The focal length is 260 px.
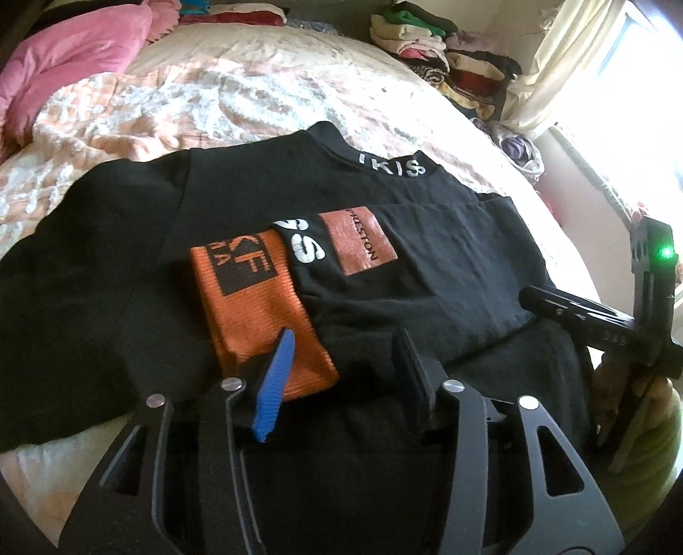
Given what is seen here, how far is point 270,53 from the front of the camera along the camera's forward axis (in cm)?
47.4

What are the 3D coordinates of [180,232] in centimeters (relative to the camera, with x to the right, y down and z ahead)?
(-8.8, -2.2, 12.3)

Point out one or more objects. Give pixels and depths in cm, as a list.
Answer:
- peach quilt (214,102): 23.8 cm
- black shirt (128,264): 10.1 cm
- rust-coloured label (359,243): 16.1 cm

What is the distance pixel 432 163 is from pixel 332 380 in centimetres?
27.2

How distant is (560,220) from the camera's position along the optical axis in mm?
1219

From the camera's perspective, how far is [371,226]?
17.3 centimetres

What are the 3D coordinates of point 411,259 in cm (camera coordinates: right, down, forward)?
(4.7, -0.9, 17.1)

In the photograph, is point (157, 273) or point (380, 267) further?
point (380, 267)

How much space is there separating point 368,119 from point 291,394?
0.362 meters

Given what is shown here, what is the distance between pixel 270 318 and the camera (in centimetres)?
11.5

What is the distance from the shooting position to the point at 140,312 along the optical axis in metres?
0.093

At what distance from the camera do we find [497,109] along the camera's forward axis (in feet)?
4.219

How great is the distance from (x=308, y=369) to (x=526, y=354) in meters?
0.185

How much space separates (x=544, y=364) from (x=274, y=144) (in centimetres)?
30.3

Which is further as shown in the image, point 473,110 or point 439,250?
point 473,110

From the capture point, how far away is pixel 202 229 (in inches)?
5.12

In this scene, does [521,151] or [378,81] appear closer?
[378,81]

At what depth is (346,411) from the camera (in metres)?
0.113
